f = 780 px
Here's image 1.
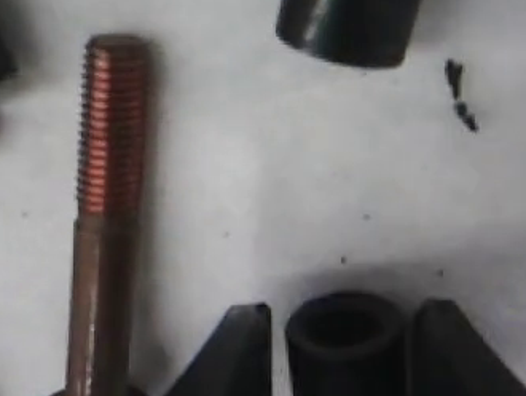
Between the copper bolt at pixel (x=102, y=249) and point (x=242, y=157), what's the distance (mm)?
26 mm
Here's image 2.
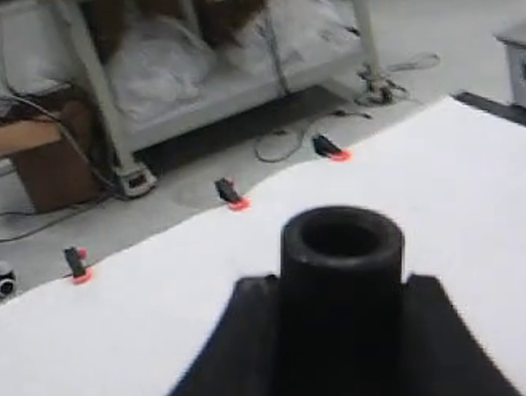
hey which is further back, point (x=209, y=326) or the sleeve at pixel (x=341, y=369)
Point (x=209, y=326)
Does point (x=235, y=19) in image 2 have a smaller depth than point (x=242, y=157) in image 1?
No
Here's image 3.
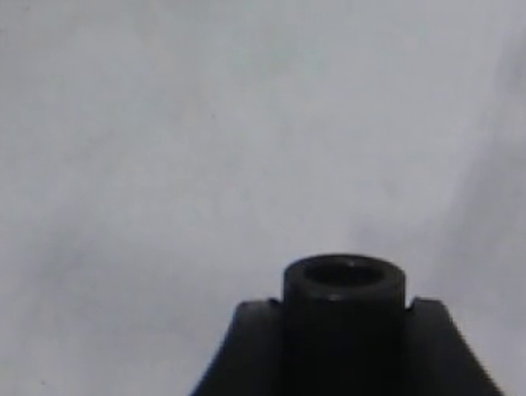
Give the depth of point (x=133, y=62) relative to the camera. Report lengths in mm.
326 mm
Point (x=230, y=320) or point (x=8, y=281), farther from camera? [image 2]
Point (x=8, y=281)
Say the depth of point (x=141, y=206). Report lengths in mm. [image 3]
321 mm
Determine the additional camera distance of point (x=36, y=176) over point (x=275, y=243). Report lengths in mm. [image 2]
1738 mm
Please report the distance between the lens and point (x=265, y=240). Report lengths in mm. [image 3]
320 mm
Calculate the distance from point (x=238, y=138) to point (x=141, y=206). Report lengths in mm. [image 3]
47 mm
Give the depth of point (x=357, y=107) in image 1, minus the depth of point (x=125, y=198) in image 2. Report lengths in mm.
-2374 mm
